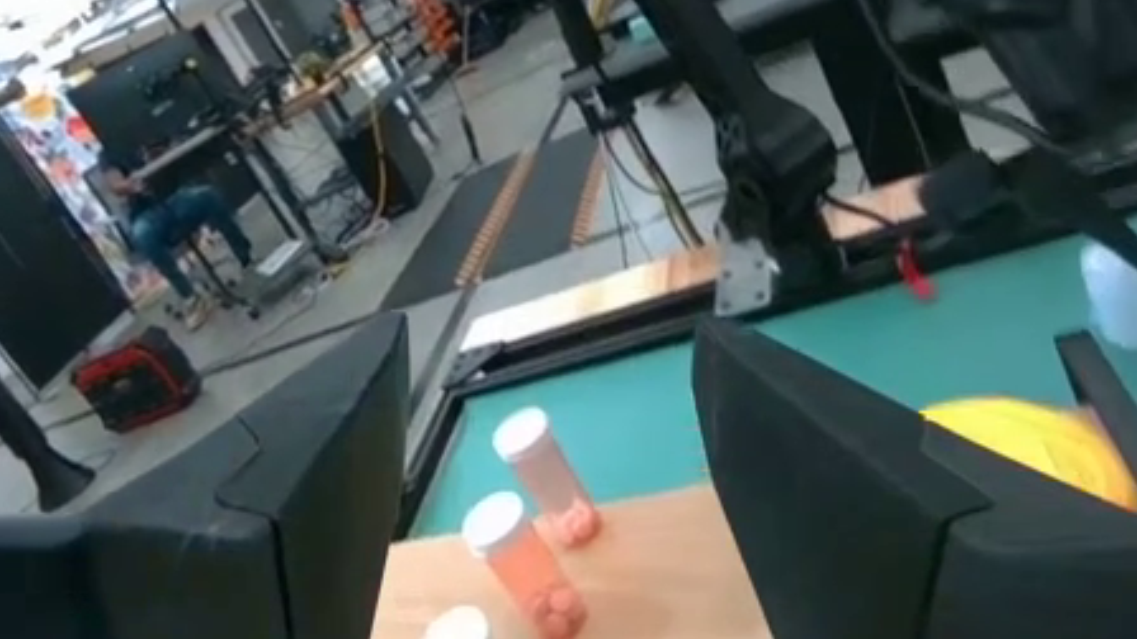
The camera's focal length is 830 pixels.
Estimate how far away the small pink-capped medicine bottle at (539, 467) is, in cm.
38.1
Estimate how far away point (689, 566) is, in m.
0.334
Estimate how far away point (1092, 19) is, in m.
0.365
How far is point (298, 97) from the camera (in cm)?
464.9
